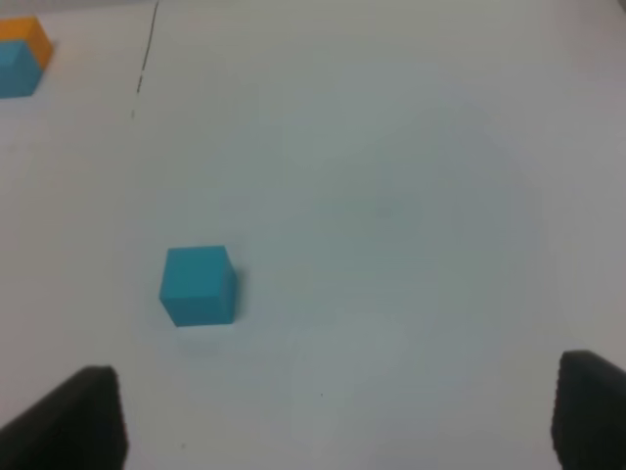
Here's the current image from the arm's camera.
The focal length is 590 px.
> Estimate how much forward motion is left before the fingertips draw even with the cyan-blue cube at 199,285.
0.253 meters
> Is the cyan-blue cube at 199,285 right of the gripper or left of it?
left
